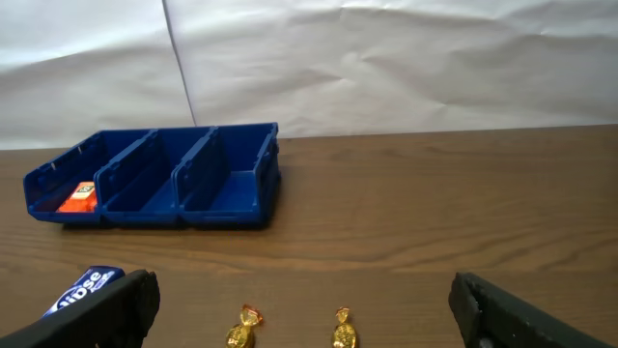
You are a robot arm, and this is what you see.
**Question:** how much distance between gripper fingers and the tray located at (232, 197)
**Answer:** 0.367 metres.

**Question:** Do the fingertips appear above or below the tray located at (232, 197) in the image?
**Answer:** Below.

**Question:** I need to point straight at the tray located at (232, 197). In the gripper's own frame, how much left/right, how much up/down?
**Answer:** Left 0.113 metres / down 0.166 metres.

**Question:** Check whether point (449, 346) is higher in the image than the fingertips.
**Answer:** No.

